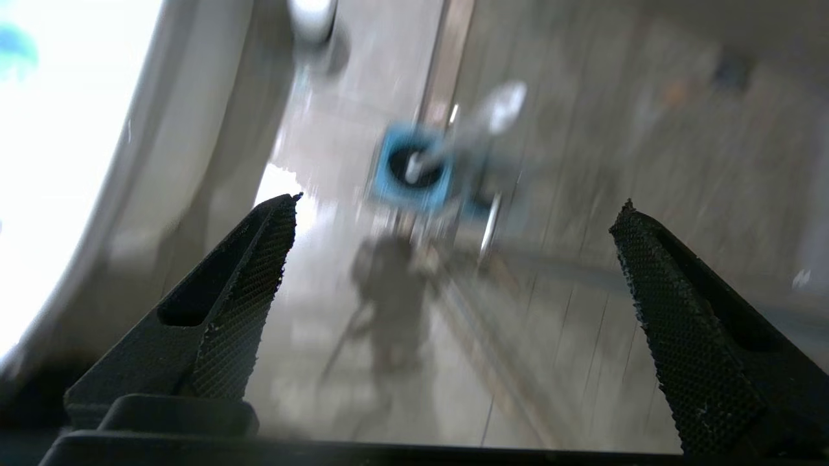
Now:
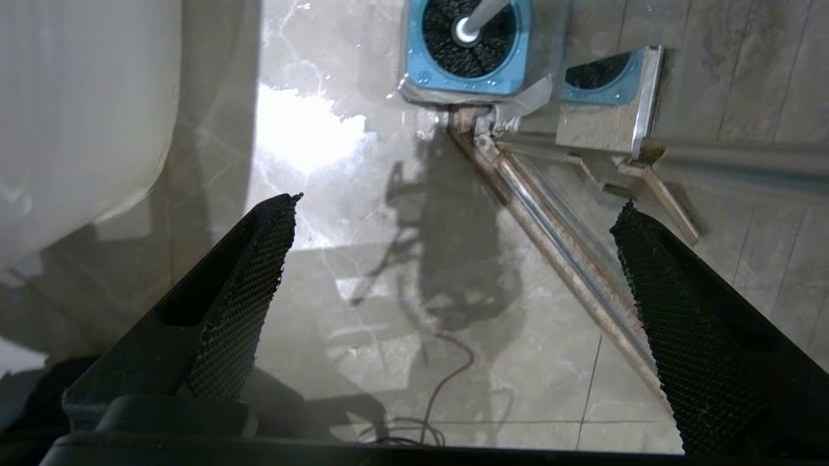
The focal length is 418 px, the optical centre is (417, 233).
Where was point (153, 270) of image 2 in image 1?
[147, 296]
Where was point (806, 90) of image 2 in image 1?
hidden
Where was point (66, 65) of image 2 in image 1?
[157, 143]
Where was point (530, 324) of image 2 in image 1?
[440, 380]
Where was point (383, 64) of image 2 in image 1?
[357, 173]
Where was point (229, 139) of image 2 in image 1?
[235, 205]
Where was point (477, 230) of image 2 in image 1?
[408, 300]
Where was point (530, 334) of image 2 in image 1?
[440, 389]
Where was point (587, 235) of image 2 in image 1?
[486, 312]
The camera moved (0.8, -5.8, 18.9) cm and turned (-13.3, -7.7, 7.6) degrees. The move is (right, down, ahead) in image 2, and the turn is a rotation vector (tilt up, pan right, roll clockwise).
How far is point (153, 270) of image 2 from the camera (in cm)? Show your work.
Same point in image 1: (147, 296)
Lens distortion: small
Without the rotation = (147, 296) rotated by (13.3, 7.7, -7.6) degrees = (228, 226)
Disparity in x = 228 - 153 = 75 px
Pixels from centre = 228 - 417 = -189 px
Depth = (focal length * move right - pixels from centre * move ahead) / disparity = (418 * 0.8 - (-189) * 18.9) / 75 = (334.4 - (-3572.1)) / 75 = 3906.5 / 75 = 52.1 cm
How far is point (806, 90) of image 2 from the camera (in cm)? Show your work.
Same point in image 1: hidden, so can't triangulate
Depth: about 55.1 cm
